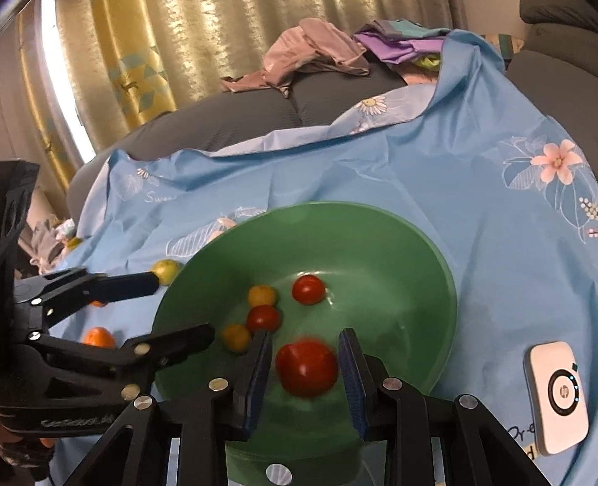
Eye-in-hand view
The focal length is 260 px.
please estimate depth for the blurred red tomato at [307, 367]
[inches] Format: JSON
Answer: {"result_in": 3.9}
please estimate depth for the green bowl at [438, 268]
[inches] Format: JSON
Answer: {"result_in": 5.6}
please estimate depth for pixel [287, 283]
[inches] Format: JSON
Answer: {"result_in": 10.0}
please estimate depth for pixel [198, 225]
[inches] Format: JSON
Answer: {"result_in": 16.2}
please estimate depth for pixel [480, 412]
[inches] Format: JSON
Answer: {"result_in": 2.0}
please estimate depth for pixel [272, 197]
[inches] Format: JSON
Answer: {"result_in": 16.4}
